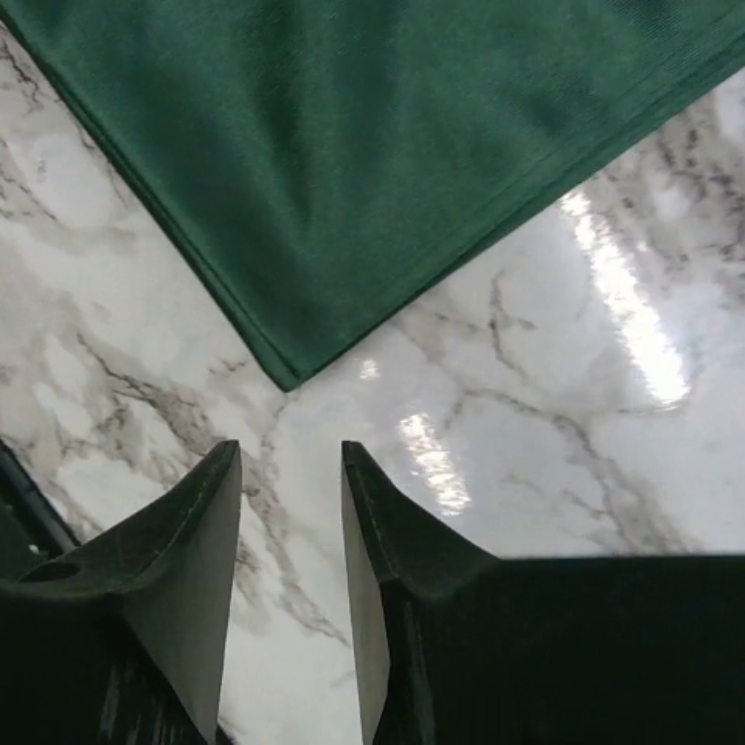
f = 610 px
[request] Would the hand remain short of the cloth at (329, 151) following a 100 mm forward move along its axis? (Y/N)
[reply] N
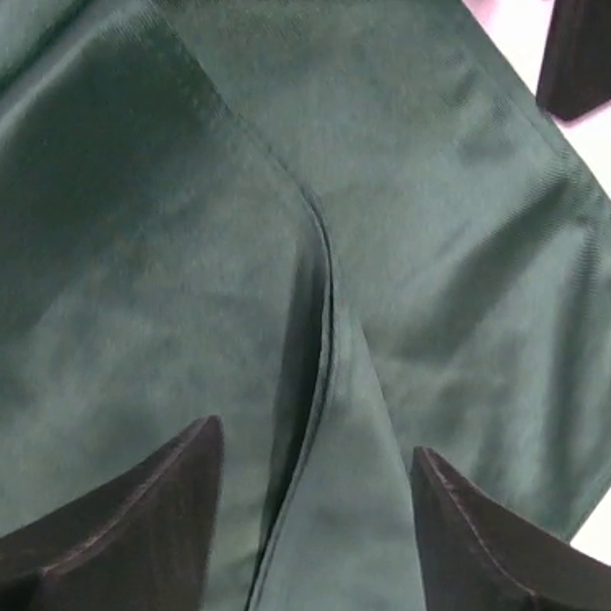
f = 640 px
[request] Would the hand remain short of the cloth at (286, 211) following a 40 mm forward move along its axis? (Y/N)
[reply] Y
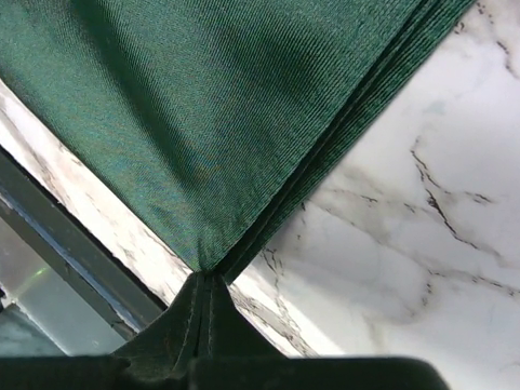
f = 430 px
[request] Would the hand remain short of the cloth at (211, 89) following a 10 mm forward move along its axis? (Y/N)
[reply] Y
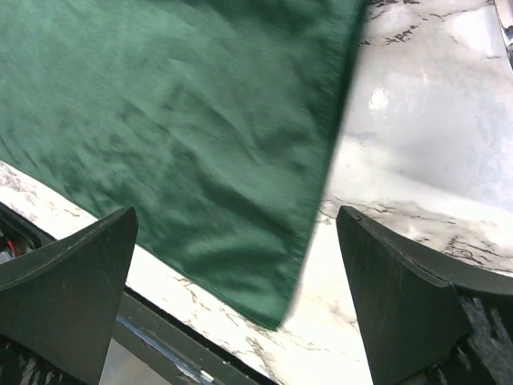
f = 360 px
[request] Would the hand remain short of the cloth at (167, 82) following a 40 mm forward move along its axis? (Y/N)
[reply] Y
